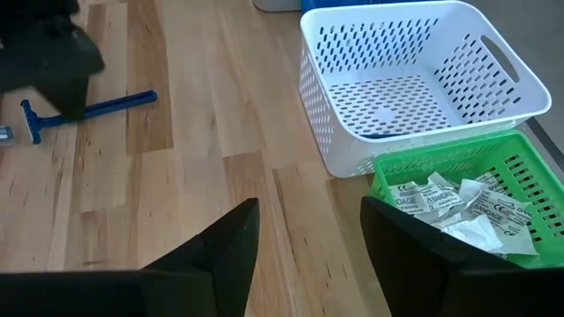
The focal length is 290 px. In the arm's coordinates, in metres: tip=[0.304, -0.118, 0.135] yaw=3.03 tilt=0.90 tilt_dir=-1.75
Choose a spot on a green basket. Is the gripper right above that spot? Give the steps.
Green basket: pixel (502, 154)
Where the gripper would land: (284, 272)
Gap right in the image ≈ 0.205 m
Gap up in the image ≈ 0.101 m
Image right, in the arm's axes = (cos(yaw), sin(yaw)) = (cos(3.03), sin(3.03)) = (-0.994, 0.111)
Image up, in the arm's axes = (-sin(yaw), cos(yaw)) = (-0.111, -0.994)
Move = gap right × image right + gap up × image up = 0.205 × (-0.994, 0.111) + 0.101 × (-0.111, -0.994) = (-0.215, -0.078) m
New position = tip + move = (0.304, -0.118) + (-0.215, -0.078) = (0.089, -0.196) m
Length of the move = √((-0.215)² + (-0.078)²) = 0.229 m
Lined up (within 0.02 m)? 0.229 ≥ 0.02, so no
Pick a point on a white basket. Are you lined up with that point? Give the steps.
White basket: pixel (404, 76)
Where the gripper would land: (284, 272)
Gap right in the image ≈ 0.147 m
Gap up in the image ≈ 0.230 m
Image right, in the arm's axes = (cos(yaw), sin(yaw)) = (cos(3.03), sin(3.03)) = (-0.994, 0.111)
Image up, in the arm's axes = (-sin(yaw), cos(yaw)) = (-0.111, -0.994)
Move = gap right × image right + gap up × image up = 0.147 × (-0.994, 0.111) + 0.230 × (-0.111, -0.994) = (-0.172, -0.212) m
New position = tip + move = (0.304, -0.118) + (-0.172, -0.212) = (0.132, -0.330) m
Length of the move = √((-0.172)² + (-0.212)²) = 0.273 m
Lined up (within 0.02 m)? 0.273 ≥ 0.02, so no
